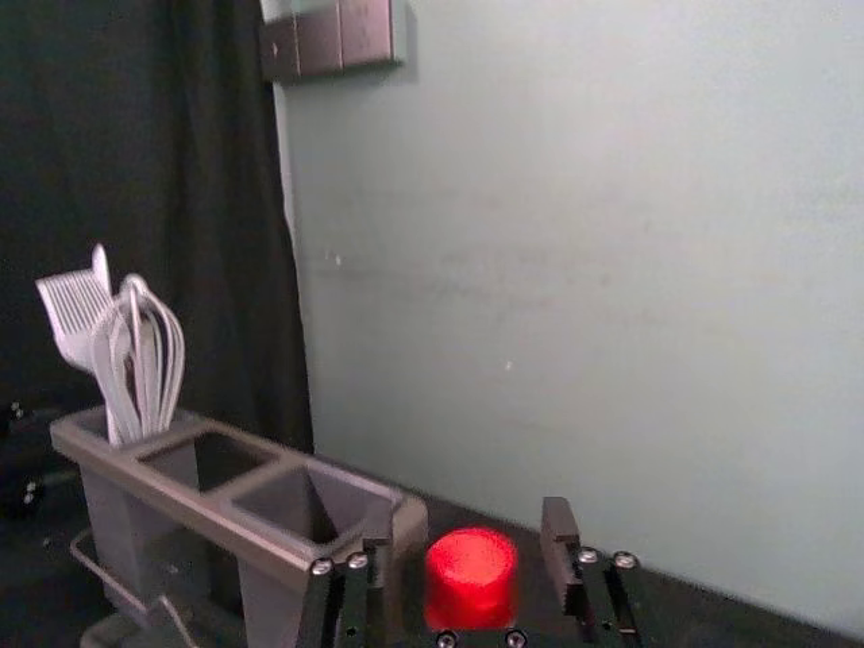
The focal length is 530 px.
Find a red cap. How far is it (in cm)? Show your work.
Pixel: (471, 582)
Opposite edges: (425, 579), (517, 579)
Apparent size = 517 - 425 = 92 px
Physical size ≈ 3.1 cm
Distance from the camera = focal length * physical size / apparent size = 530 * 3.1 / 92 = 17.9 cm
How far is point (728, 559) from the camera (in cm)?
68.8
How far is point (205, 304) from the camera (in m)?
0.904
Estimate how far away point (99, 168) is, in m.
0.768
